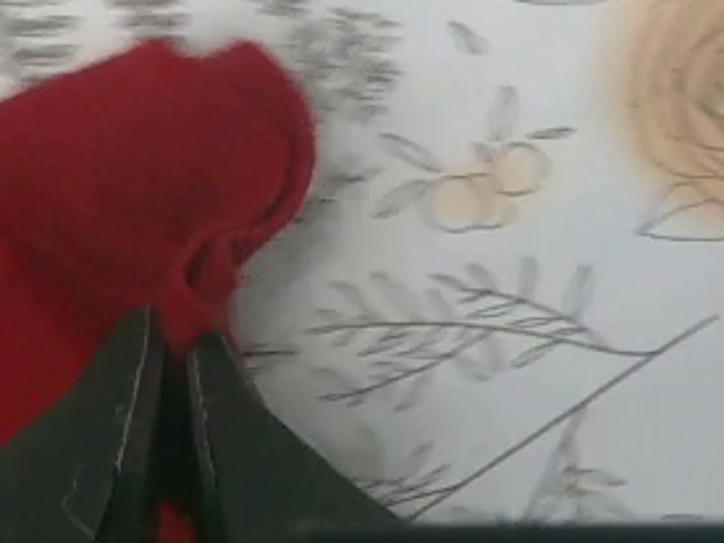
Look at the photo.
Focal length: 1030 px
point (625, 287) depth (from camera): 16.8cm.
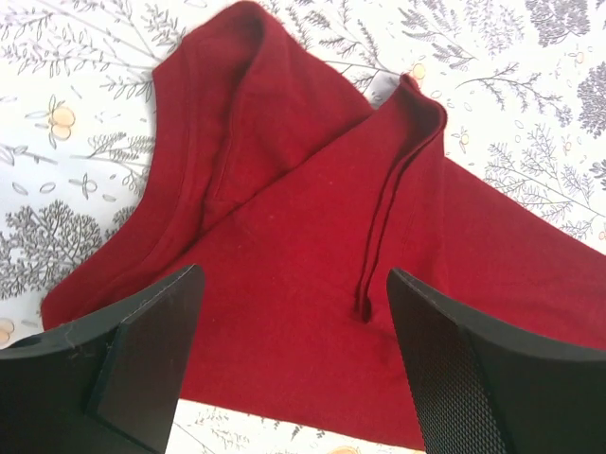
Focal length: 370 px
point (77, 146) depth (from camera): 19.1cm.
